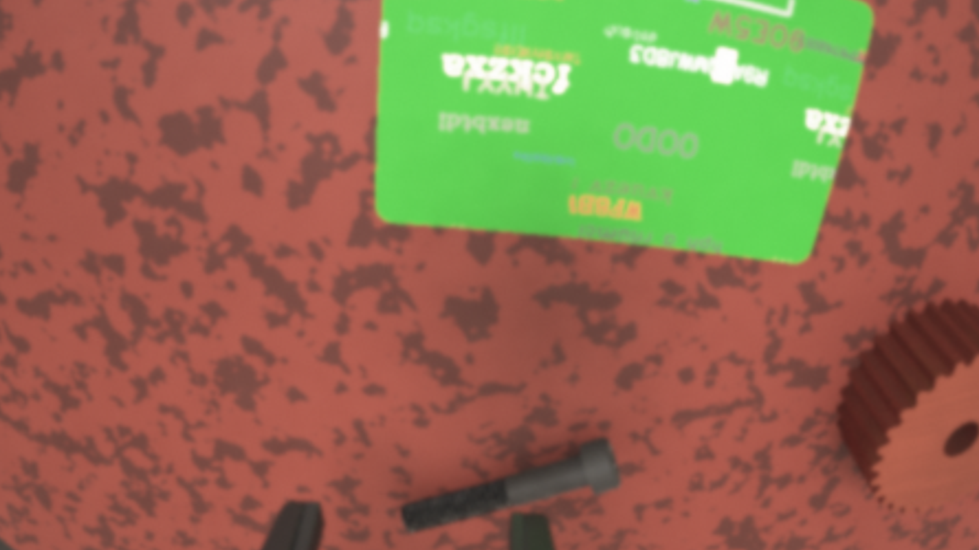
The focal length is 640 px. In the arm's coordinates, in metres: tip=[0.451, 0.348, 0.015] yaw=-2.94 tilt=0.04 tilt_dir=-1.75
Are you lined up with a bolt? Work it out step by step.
Bolt: at (518, 489)
Spot straight below the gripper: (434, 354)
Error right in the image ≈ 0.019 m
Error up in the image ≈ -0.030 m
Image right, in the arm's axes = (cos(yaw), sin(yaw)) = (cos(-2.94), sin(-2.94)) = (-0.980, -0.200)
Image up, in the arm's axes = (-sin(yaw), cos(yaw)) = (0.200, -0.980)
Move = error right * image right + error up * image up = 0.019 * (-0.980, -0.200) + (-0.030) * (0.200, -0.980) = (-0.025, 0.026) m
Goal = tip + move = (0.451, 0.348) + (-0.025, 0.026) = (0.426, 0.374) m
Distance to move = sqrt((-0.025)^2 + 0.026^2) = 0.036 m
Lined up (within 0.02 m)? 0.036 >= 0.02, so no
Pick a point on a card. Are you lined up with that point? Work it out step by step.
Card: at (608, 91)
Spot straight below the gripper: (434, 354)
Error right in the image ≈ 0.030 m
Error up in the image ≈ 0.056 m
Image right, in the arm's axes = (cos(yaw), sin(yaw)) = (cos(-2.94), sin(-2.94)) = (-0.980, -0.200)
Image up, in the arm's axes = (-sin(yaw), cos(yaw)) = (0.200, -0.980)
Move = error right * image right + error up * image up = 0.030 * (-0.980, -0.200) + 0.056 * (0.200, -0.980) = (-0.018, -0.061) m
Goal = tip + move = (0.451, 0.348) + (-0.018, -0.061) = (0.433, 0.287) m
Distance to move = sqrt((-0.018)^2 + (-0.061)^2) = 0.064 m
Lined up (within 0.02 m)? 0.064 >= 0.02, so no
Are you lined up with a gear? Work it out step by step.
Gear: at (929, 399)
Spot straight below the gripper: (434, 354)
Error right in the image ≈ 0.105 m
Error up in the image ≈ 0.007 m, after correcting for the viewing angle (in raw pixels, the point is below the landing spot)
Image right, in the arm's axes = (cos(yaw), sin(yaw)) = (cos(-2.94), sin(-2.94)) = (-0.980, -0.200)
Image up, in the arm's axes = (-sin(yaw), cos(yaw)) = (0.200, -0.980)
Move = error right * image right + error up * image up = 0.105 * (-0.980, -0.200) + 0.007 * (0.200, -0.980) = (-0.101, -0.028) m
Goal = tip + move = (0.451, 0.348) + (-0.101, -0.028) = (0.350, 0.320) m
Distance to move = sqrt((-0.101)^2 + (-0.028)^2) = 0.105 m
Lined up (within 0.02 m)? 0.105 >= 0.02, so no
